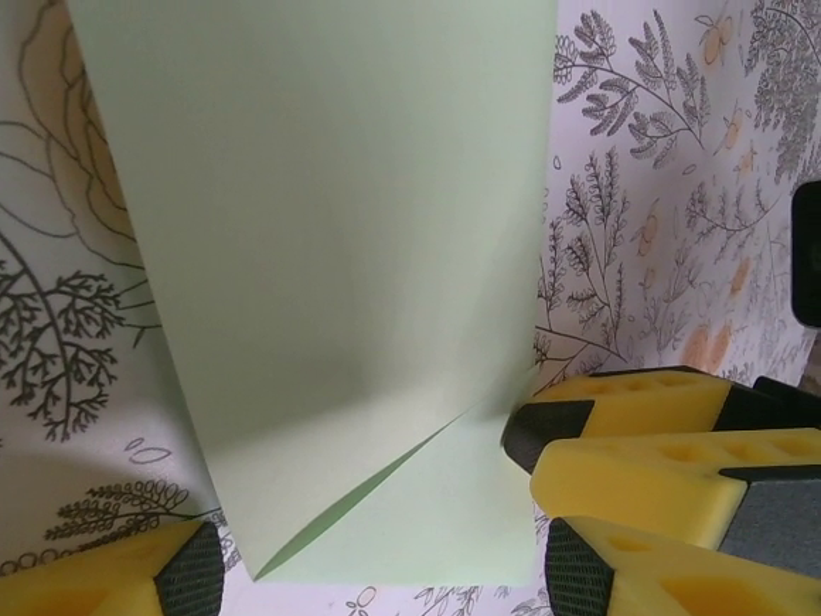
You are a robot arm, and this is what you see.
What would it take, sideways and vertically, for the arm to point at the paper located at (x=331, y=162)? Just 0.009 m left and 0.059 m up.
Would a 0.06 m advance of the TCP along its approach vector fall short of the paper located at (x=331, y=162)? no
